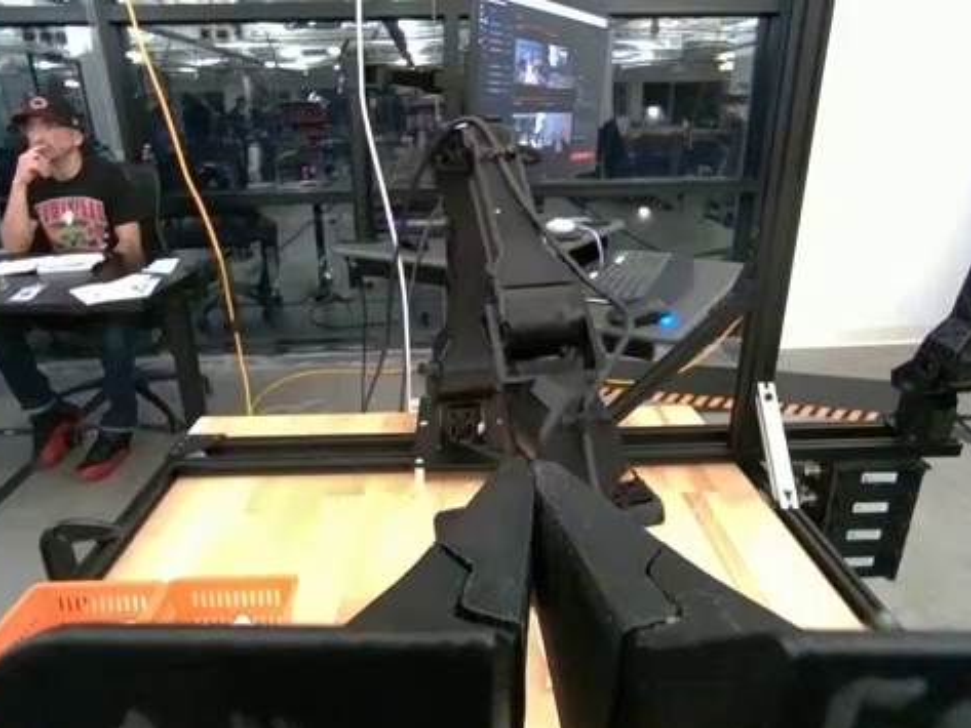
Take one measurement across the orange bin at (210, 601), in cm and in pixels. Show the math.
True span ≈ 11.1 cm
Edge pixels: (159, 600), (292, 600)
Apparent span = 292 - 159 = 133 px
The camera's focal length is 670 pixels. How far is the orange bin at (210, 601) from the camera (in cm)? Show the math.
Distance from the camera = focal length * true span / apparent span = 670 * 11.1 / 133 = 55.9 cm
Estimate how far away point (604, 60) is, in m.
1.593
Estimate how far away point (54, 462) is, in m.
2.520
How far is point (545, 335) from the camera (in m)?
0.480
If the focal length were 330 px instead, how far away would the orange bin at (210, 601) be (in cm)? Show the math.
Distance from the camera = focal length * true span / apparent span = 330 * 11.1 / 133 = 27.5 cm
